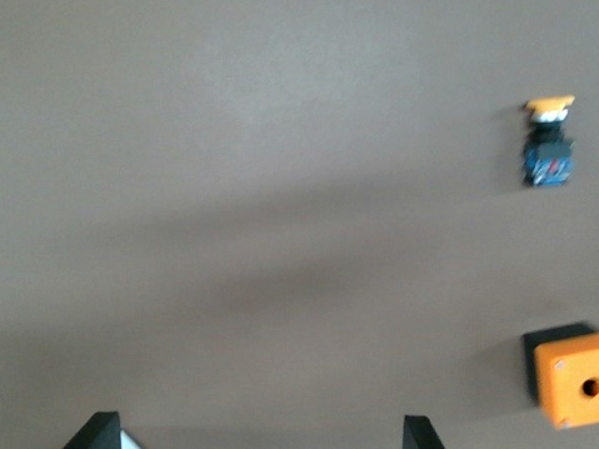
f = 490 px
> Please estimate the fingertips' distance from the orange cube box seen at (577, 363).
Approx. 412 mm.
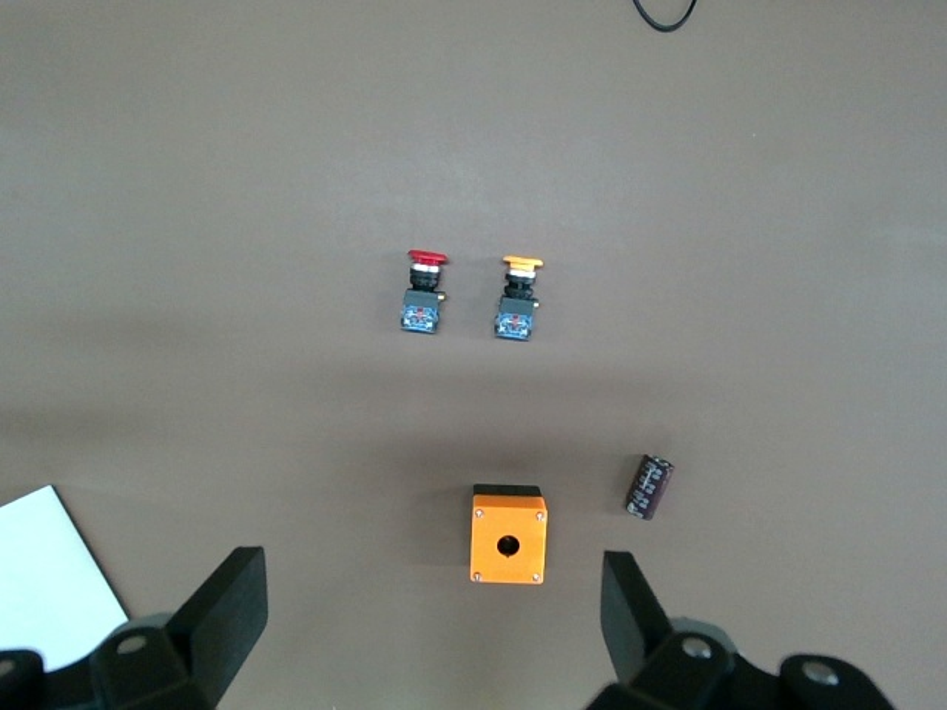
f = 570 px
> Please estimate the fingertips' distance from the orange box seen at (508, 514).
Approx. 401 mm.
